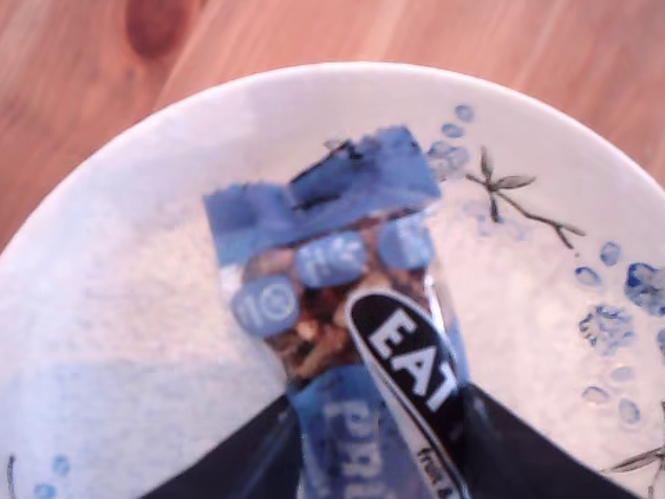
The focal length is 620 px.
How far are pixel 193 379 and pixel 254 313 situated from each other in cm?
6.2

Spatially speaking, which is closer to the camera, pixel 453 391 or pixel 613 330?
pixel 453 391

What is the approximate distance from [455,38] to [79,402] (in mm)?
147

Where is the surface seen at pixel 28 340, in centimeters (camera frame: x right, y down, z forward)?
(-7.1, 2.1, 15.1)

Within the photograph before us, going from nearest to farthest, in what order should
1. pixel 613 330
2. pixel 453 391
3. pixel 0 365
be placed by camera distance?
pixel 453 391, pixel 0 365, pixel 613 330

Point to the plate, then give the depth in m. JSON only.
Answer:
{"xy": [90, 331], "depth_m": 0.161}

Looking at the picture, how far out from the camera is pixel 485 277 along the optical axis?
0.174m

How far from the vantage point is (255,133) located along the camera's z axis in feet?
0.522

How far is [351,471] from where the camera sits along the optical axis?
0.380 ft

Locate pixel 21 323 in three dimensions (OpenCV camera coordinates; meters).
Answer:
(-0.072, 0.017, 0.149)

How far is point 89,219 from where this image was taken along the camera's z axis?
5.96 inches

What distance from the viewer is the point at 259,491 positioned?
96 mm

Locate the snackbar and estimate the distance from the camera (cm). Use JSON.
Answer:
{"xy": [352, 347], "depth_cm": 11.3}

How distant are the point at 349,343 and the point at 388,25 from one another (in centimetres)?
11.5

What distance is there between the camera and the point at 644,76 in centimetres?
19.0

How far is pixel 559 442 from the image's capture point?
170 millimetres

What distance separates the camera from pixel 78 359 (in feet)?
0.525

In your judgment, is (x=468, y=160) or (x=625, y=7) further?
(x=625, y=7)

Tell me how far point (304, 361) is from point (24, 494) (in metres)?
0.086
